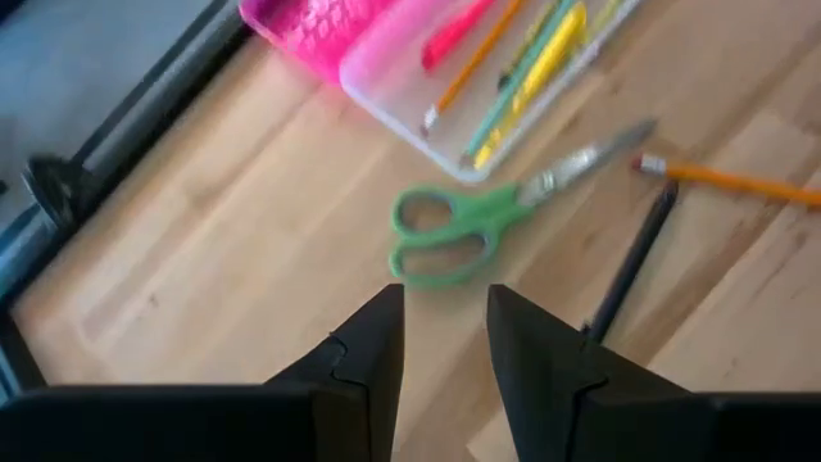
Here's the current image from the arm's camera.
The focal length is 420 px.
How far is the scissors @ [494, 221] from the end effector fingertips?
Approx. 16.8cm

